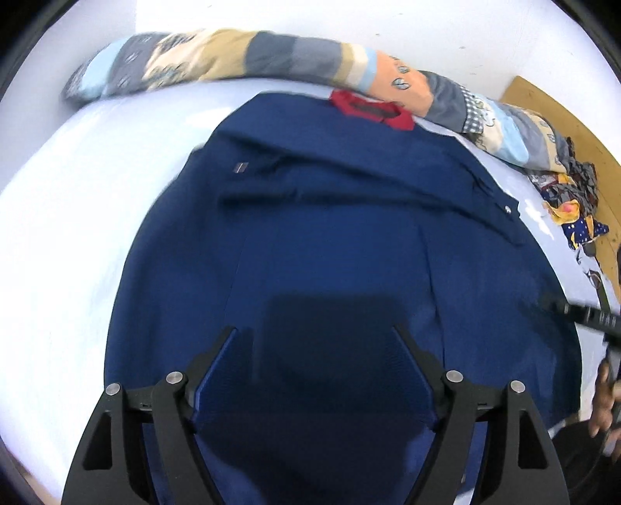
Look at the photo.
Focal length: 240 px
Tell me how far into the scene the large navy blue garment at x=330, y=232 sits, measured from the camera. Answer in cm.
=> Approximately 18.1 centimetres.
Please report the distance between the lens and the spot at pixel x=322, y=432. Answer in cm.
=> Approximately 11.4 centimetres.
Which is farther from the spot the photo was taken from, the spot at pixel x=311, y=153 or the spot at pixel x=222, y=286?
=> The spot at pixel x=311, y=153.
